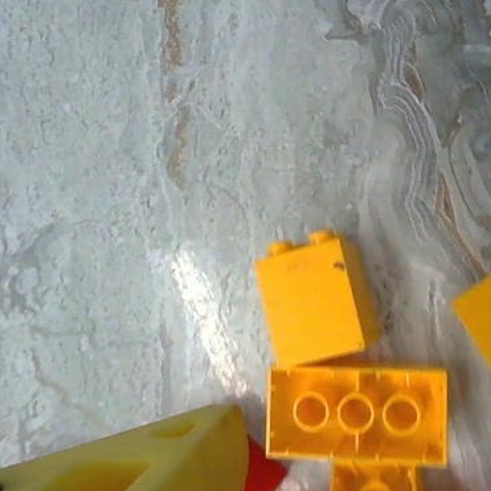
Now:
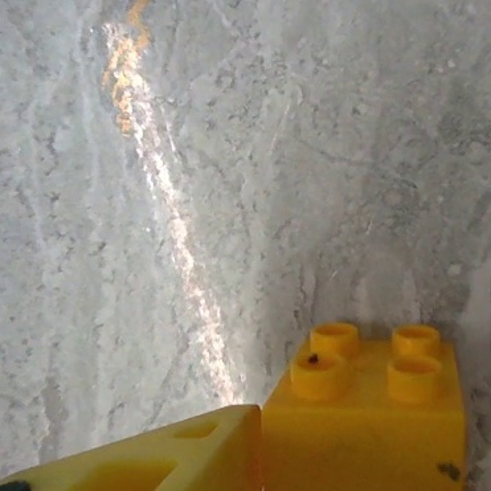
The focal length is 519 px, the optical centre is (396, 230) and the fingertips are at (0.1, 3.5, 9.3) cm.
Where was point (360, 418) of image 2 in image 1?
[296, 253]
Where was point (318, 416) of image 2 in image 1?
[280, 258]
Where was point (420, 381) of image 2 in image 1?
[320, 235]
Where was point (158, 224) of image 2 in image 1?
[203, 227]
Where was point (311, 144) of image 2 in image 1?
[267, 168]
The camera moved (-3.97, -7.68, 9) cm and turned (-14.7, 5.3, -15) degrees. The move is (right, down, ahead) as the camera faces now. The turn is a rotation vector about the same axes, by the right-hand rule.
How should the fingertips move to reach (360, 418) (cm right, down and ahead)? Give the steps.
In image 1: (296, 253)
Lens distortion: small
Corrected for the turn = (296, 253) rotated by (14.7, -5.3, 15) degrees = (257, 84)
Shift in y = 84 - 418 = -334 px
Pixels from centre = 84 - 230 = -146 px
Depth = (focal length · move down - pixels from centre · move ahead) / shift = (519 · (-7.68) - (-146) · 9) / (-334) = (-3985.92 - (-1314)) / (-334) = -2671.92 / (-334) = 8.0 cm
Right of the camera = (x - centre x) · depth / focal length = (360 - 396) · 8.0 / 519 = -0.6 cm
Down from the camera = (y - centre y) · depth / focal length = (418 - 230) · 8.0 / 519 = 2.9 cm
From the fingertips = (right, down, depth) - fingertips = (-0.6, 2.9, 8.0) - (0.1, 3.5, 9.3) = (-0.7, -0.6, -1.3) cm
Would closing now pinch that exact spot? maybe
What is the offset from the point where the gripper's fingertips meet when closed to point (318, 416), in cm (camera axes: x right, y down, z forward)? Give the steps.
In image 1: (280, 258)
Lens distortion: small
Corrected for the turn = (280, 258) rotated by (14.7, -5.3, 15) degrees = (239, 84)
Shift in y = 84 - 416 = -332 px
Pixels from centre = 84 - 230 = -146 px
Depth = (focal length · move down - pixels from centre · move ahead) / shift = (519 · (-7.68) - (-146) · 9) / (-332) = (-3985.92 - (-1314)) / (-332) = -2671.92 / (-332) = 8.0 cm
Right of the camera = (x - centre x) · depth / focal length = (318 - 396) · 8.0 / 519 = -1.2 cm
Down from the camera = (y - centre y) · depth / focal length = (416 - 230) · 8.0 / 519 = 2.9 cm
From the fingertips = (right, down, depth) - fingertips = (-1.2, 2.9, 8.0) - (0.1, 3.5, 9.3) = (-1.3, -0.6, -1.3) cm
Would closing now pinch that exact spot? maybe
